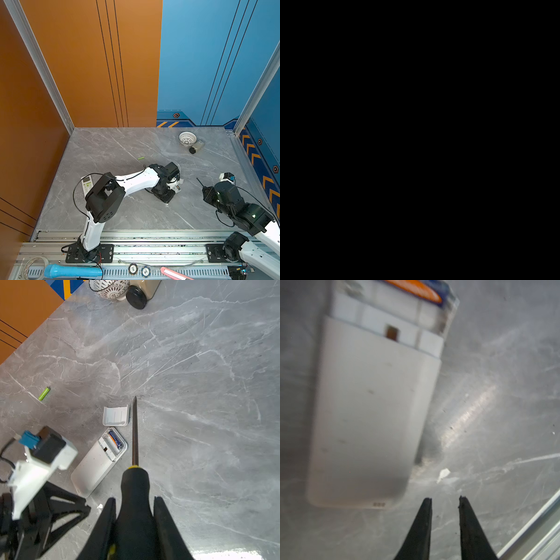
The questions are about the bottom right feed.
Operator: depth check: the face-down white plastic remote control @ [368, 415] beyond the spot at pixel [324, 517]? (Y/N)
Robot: N.
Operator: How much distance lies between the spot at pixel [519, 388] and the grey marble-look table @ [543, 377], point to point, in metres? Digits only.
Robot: 0.021
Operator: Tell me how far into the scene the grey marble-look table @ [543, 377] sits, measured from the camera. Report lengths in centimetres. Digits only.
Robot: 10.6
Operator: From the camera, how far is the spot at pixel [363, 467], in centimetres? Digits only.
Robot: 9.5
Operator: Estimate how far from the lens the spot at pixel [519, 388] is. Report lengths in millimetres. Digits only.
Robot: 107
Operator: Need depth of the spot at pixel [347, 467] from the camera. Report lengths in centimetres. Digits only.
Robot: 9.4
